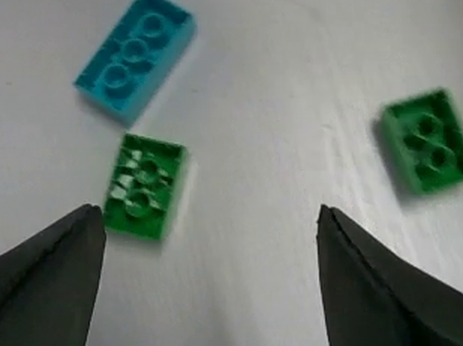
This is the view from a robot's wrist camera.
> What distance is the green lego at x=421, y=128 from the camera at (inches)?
~11.2 in
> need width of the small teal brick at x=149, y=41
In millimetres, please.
~35 mm
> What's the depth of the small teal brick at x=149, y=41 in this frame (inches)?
~11.9 in
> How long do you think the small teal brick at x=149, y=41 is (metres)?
~0.065 m
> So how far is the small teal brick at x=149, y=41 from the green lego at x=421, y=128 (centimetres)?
~14.3 cm
